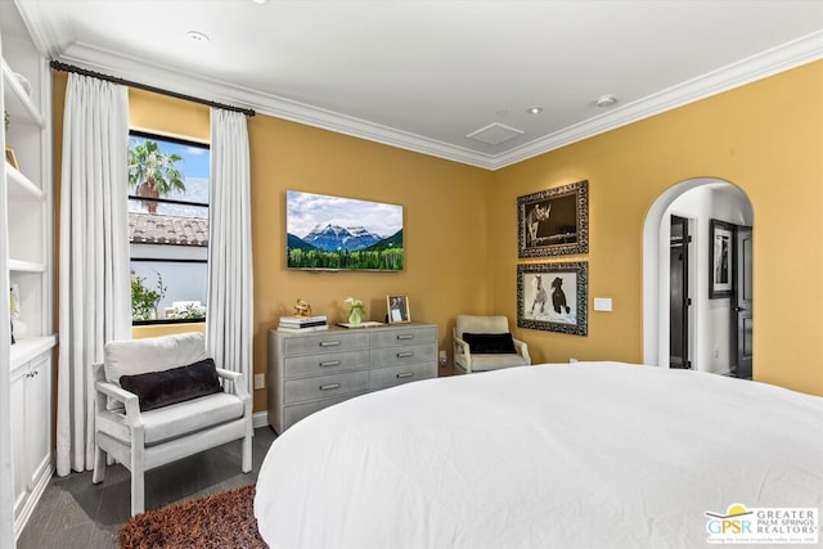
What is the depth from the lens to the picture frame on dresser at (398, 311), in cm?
407.4
